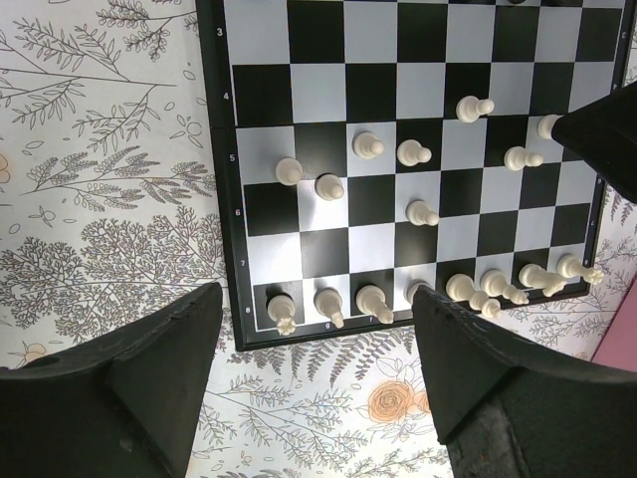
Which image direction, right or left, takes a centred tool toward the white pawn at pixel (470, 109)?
right
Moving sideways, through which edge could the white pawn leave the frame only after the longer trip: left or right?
left
